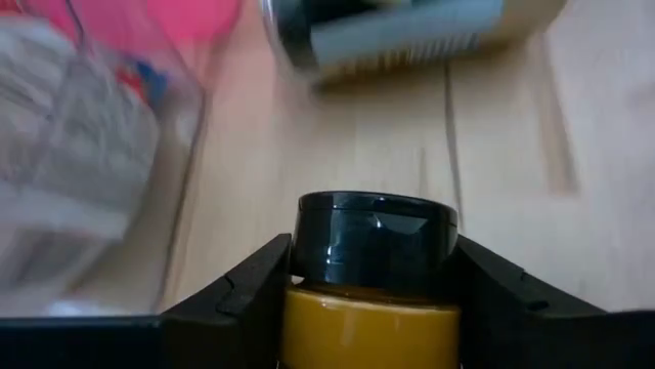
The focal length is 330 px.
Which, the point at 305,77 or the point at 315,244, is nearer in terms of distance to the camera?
the point at 315,244

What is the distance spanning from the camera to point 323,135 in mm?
166

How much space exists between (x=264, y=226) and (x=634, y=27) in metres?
0.195

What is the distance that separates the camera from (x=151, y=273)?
0.156 metres

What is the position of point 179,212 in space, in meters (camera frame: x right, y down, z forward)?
(-0.076, 0.012, 0.166)

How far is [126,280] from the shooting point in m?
0.157

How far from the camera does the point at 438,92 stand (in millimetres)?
161

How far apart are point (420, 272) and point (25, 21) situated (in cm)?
11.8

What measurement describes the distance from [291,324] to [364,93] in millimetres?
125

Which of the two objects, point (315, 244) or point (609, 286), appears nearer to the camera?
point (315, 244)

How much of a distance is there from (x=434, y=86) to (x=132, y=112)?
0.134 metres

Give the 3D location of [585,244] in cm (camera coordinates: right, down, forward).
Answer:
(9.8, 2.2, 12.5)

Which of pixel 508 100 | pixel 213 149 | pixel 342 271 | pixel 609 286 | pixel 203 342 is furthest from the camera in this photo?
pixel 213 149

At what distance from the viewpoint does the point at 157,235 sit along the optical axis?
6.36 inches

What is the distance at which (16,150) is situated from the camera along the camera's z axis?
0.282ft

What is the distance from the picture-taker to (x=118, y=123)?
0.385 feet

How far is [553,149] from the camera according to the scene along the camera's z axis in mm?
141

